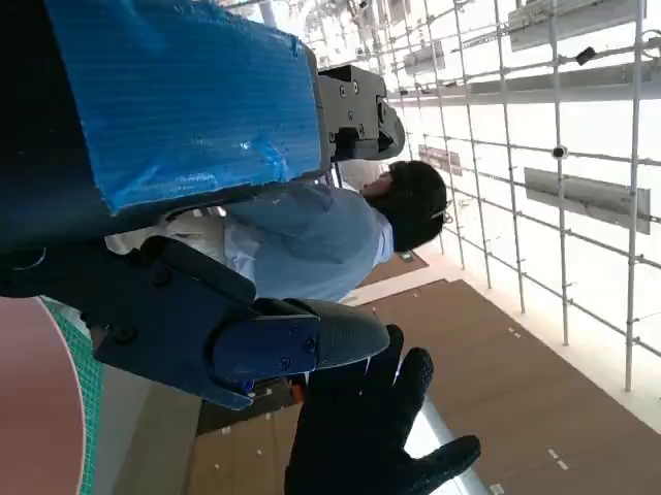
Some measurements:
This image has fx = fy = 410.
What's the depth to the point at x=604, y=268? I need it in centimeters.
Approx. 294.2 centimeters
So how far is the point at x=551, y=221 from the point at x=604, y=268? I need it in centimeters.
Approx. 55.5 centimeters
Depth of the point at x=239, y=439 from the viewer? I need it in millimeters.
Approx. 2543 millimeters
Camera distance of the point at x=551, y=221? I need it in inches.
Approx. 129.9 inches
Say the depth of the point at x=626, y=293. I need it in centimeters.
Approx. 281.5 centimeters
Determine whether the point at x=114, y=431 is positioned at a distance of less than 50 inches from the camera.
No
